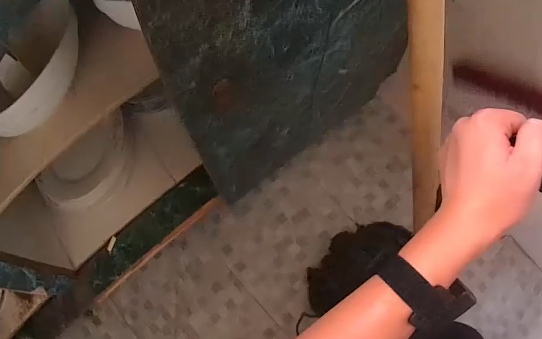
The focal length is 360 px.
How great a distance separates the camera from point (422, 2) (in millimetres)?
231

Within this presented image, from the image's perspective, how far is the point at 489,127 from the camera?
0.728 ft

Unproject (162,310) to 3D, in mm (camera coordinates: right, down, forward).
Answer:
(-275, 321, 766)

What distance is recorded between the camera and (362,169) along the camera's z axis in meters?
0.868

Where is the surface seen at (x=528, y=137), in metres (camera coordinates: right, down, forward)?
(0.170, -0.021, 0.192)

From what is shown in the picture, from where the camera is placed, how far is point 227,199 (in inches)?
26.17

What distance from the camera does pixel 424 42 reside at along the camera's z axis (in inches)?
10.12

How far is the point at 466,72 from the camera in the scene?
1.852 ft

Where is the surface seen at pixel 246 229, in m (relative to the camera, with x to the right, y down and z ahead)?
(-0.060, 0.135, 0.818)

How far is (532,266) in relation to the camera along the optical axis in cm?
74.0

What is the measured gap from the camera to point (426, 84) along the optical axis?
28.6cm

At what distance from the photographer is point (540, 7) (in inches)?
15.20
